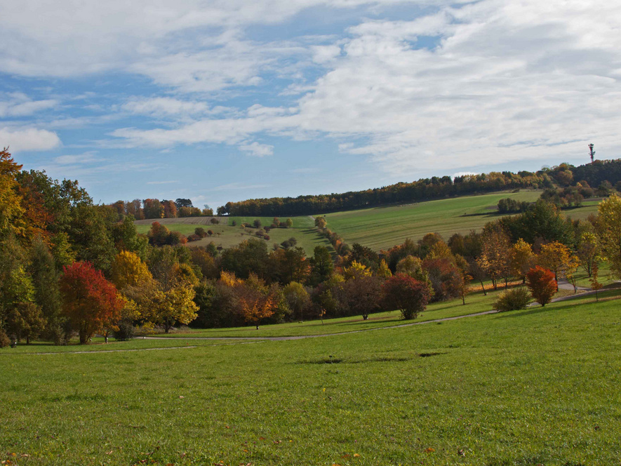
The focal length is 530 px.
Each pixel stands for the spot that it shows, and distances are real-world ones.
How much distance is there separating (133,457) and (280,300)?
70.8m

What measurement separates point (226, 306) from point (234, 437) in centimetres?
6722

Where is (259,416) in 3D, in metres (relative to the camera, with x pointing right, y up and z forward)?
(-1.33, -4.51, 13.10)

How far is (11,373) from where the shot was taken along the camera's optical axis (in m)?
20.9

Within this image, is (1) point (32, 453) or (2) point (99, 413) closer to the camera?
(1) point (32, 453)

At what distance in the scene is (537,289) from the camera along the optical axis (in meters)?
52.9

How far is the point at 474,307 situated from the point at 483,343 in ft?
122

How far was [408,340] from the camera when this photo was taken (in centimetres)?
3369

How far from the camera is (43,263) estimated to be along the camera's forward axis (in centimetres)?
4482

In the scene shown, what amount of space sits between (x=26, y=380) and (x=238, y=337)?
1415 inches

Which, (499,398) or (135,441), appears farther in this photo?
(499,398)

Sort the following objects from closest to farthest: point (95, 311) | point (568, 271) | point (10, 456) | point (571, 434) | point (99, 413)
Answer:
point (10, 456) → point (571, 434) → point (99, 413) → point (95, 311) → point (568, 271)

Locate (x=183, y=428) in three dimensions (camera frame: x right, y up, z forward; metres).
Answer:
(-2.90, -4.38, 11.75)

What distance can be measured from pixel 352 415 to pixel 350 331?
1510 inches

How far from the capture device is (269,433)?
11.3 meters

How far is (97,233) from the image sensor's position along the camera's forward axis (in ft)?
217

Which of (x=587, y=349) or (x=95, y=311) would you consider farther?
(x=95, y=311)

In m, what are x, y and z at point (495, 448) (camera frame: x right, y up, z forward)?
(3.16, -3.76, 9.84)

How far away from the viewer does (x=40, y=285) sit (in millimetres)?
42063

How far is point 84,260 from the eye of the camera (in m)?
58.4

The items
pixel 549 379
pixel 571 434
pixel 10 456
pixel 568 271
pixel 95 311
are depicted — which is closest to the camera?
pixel 10 456

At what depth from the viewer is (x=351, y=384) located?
17.9 m

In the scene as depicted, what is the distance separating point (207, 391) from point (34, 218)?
1899 inches
